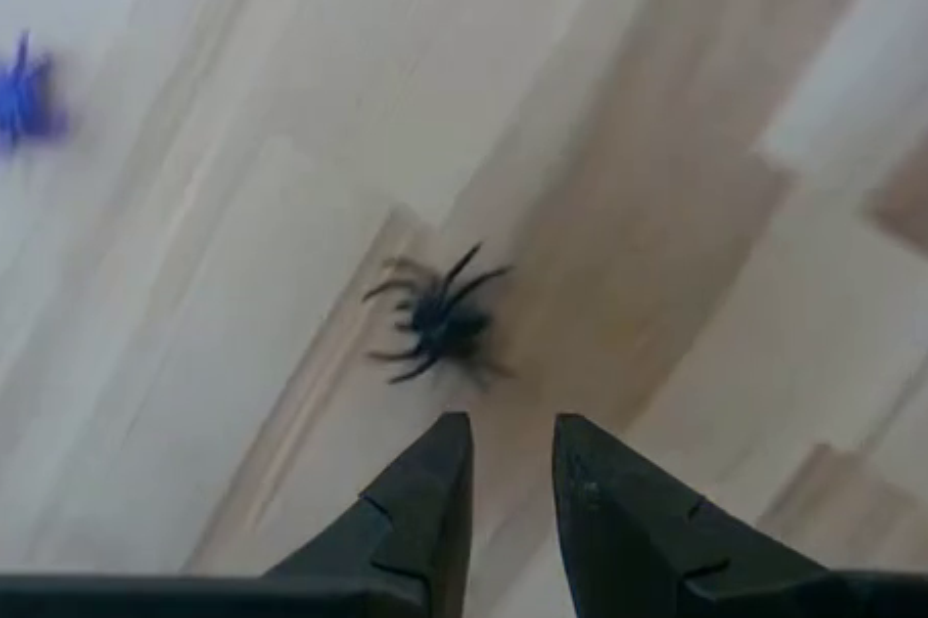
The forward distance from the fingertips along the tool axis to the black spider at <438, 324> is 4 cm.
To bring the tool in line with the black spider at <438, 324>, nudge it left.
